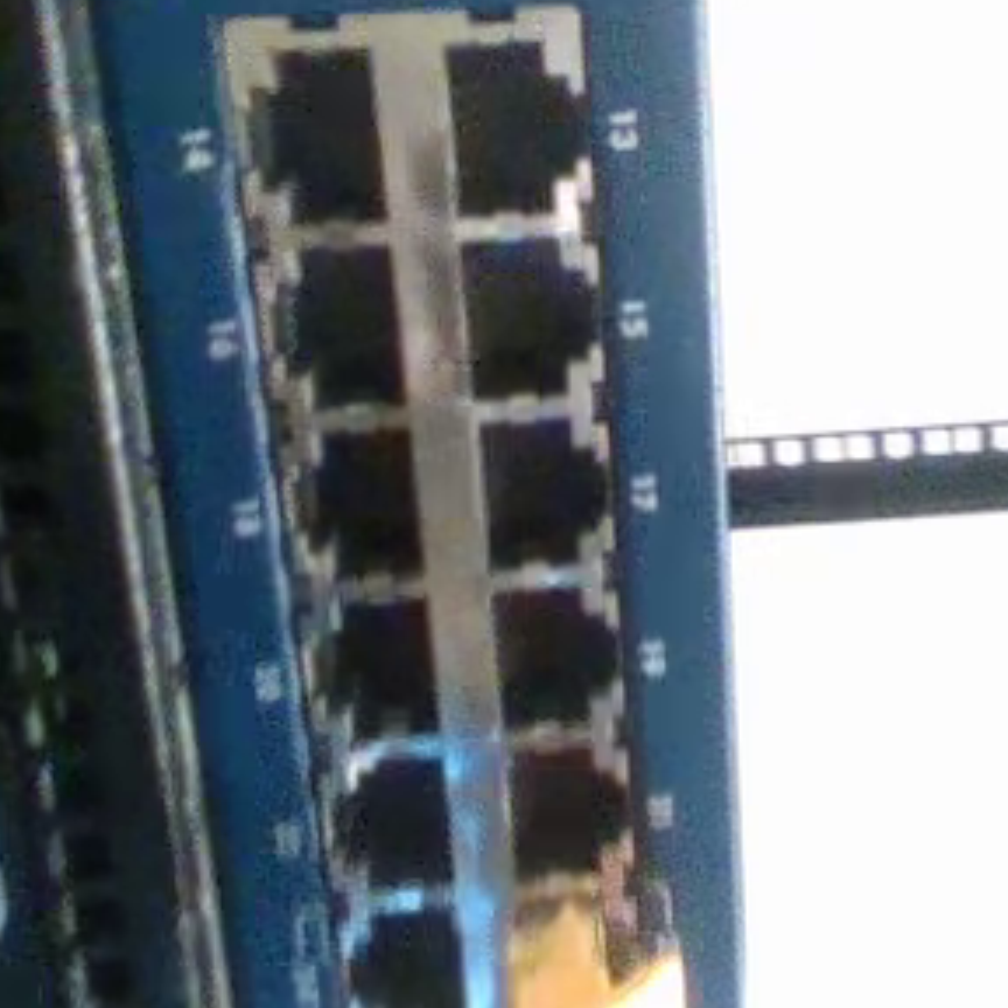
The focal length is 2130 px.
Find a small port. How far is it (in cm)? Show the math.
Location: (530, 299)
Endpoints: (525, 244), (536, 394)
Span in pixels = sqrt((536 - 525)**2 + (394 - 244)**2) = 150 px
Actual span ~ 1.2 cm
Distance from the camera = focal length * actual span / span in pixels = 2130 * 1.2 / 150 = 17.0 cm
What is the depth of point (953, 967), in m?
2.95
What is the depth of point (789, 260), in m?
1.25
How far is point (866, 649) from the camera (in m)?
2.71
